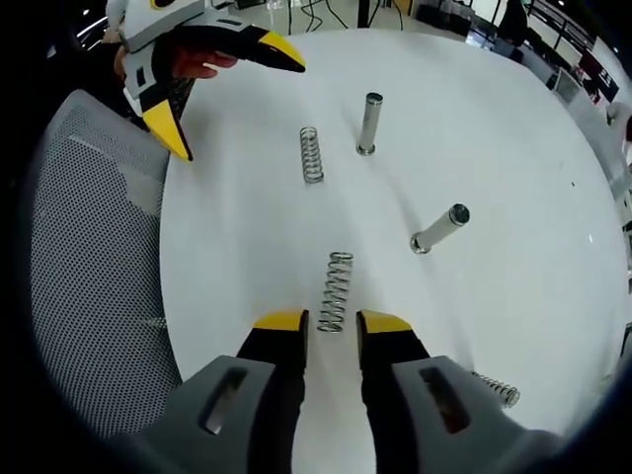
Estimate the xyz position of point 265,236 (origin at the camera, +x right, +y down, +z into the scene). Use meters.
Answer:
(-0.043, 0.006, 0.149)

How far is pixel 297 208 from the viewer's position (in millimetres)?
157

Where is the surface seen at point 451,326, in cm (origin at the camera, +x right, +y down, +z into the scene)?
(9.1, 7.0, 11.8)

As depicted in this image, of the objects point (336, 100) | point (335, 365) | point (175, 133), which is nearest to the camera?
point (175, 133)

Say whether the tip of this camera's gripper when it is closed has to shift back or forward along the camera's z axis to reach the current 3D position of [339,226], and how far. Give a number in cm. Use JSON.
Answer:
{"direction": "forward", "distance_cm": 2.5}

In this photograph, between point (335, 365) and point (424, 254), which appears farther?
point (424, 254)

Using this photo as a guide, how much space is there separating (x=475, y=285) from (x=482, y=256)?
1.06 inches

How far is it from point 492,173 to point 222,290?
0.926 ft

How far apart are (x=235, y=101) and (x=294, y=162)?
15.3 centimetres

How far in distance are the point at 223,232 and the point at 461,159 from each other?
236 mm

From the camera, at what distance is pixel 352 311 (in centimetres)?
12.7

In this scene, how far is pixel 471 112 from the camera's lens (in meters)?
0.217

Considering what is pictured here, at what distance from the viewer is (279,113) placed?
0.672 feet

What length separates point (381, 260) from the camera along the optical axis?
0.140m

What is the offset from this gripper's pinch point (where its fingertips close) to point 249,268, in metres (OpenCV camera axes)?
(-0.057, -0.034, 0.014)

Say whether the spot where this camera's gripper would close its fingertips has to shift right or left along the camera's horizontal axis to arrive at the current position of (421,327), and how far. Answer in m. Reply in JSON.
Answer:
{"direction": "right", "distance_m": 0.062}

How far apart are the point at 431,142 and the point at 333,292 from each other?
17.6 centimetres

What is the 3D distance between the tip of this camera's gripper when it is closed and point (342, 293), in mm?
21

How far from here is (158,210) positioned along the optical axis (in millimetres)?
180

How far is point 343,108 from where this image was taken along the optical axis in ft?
0.673

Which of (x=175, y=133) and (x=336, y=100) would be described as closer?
(x=175, y=133)

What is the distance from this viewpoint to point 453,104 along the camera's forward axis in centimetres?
22.1

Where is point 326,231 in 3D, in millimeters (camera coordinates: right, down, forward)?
(2, 2, 149)

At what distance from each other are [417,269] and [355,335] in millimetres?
63

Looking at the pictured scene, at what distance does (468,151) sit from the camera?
182 mm

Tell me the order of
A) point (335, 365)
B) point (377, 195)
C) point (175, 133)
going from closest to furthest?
point (175, 133) → point (335, 365) → point (377, 195)
